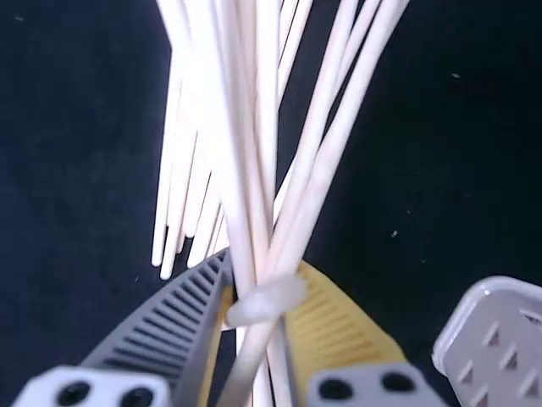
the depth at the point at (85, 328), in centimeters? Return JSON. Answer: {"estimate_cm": 23.6}
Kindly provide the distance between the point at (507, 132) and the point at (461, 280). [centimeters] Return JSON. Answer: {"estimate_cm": 8.4}
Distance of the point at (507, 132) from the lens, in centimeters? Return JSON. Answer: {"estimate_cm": 19.0}
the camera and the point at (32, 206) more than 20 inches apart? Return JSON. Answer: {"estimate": false}
